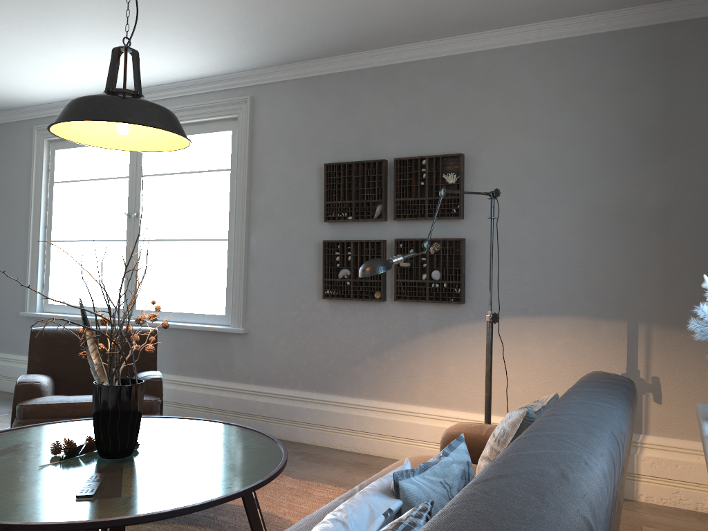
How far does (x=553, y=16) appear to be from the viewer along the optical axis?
359 cm

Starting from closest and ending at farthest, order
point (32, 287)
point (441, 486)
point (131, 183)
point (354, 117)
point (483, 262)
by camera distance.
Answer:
point (441, 486)
point (483, 262)
point (354, 117)
point (131, 183)
point (32, 287)

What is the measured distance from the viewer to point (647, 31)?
11.4ft

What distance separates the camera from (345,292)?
423 centimetres

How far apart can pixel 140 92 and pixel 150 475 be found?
1360 mm

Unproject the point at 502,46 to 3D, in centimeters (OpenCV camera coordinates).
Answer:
(93, -135, 384)

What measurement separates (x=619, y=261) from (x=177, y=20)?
3014 millimetres

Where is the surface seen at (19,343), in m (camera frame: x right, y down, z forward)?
(-3.22, 0.80, 5.91)

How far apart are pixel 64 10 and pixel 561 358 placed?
11.9ft

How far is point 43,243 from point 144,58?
2.38m

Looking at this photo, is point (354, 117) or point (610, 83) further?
point (354, 117)

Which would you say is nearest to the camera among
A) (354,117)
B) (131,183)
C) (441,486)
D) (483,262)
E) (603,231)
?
(441,486)

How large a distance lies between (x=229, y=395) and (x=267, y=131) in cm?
204

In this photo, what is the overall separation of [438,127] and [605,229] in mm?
1236

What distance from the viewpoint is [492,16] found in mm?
3608

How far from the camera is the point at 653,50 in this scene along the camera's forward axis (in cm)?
345

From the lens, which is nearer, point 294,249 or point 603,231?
point 603,231

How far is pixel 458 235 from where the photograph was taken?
12.9 ft

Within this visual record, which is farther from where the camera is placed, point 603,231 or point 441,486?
point 603,231

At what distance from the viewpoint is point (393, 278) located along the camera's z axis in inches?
163

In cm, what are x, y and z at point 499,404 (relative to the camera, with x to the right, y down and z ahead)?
(89, 88, 377)

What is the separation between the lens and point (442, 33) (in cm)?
388

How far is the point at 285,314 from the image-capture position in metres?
4.51
